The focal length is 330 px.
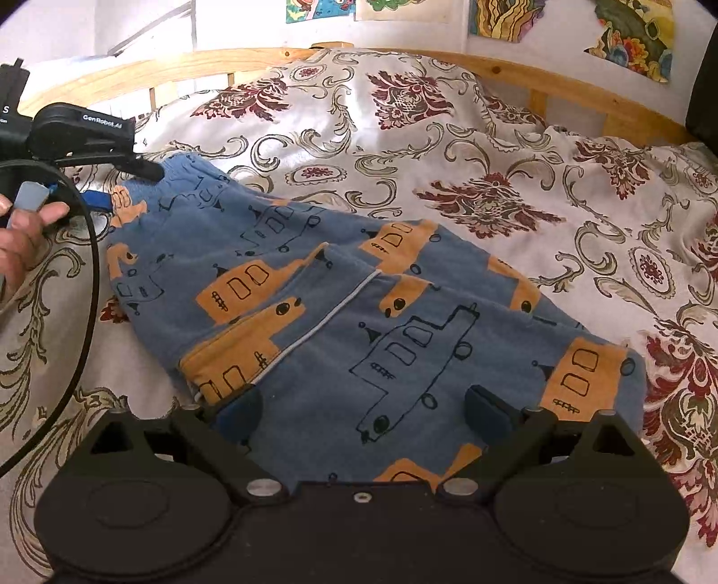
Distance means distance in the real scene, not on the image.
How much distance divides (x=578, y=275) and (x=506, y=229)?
0.085m

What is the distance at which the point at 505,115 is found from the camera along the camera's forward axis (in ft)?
1.813

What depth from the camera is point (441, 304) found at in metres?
0.198

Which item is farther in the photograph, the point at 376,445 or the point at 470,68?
the point at 470,68

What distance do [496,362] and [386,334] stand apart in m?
0.063

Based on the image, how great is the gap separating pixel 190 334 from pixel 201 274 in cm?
5.8

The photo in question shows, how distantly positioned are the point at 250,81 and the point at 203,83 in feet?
0.390

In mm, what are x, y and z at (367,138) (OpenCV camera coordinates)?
(7, -261, 461)

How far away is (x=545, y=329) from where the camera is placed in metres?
0.176

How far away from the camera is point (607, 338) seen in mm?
182

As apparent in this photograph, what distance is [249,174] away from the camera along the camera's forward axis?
34.8cm

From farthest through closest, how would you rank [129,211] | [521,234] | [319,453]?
[521,234] → [129,211] → [319,453]

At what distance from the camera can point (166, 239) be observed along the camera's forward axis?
0.812ft

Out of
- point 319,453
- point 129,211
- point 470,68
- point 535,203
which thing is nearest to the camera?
point 319,453

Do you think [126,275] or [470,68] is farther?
[470,68]

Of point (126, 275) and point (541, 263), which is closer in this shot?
point (126, 275)

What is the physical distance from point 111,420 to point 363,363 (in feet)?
0.410

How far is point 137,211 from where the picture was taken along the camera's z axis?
249 mm

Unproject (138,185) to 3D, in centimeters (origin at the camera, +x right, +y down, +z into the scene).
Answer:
(-21.7, -12.2, 25.5)

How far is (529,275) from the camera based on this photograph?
0.251 metres

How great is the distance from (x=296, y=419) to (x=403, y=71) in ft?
2.117

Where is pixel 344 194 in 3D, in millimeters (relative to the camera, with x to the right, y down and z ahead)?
(-20, -126, 346)

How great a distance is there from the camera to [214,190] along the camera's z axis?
11.40 inches
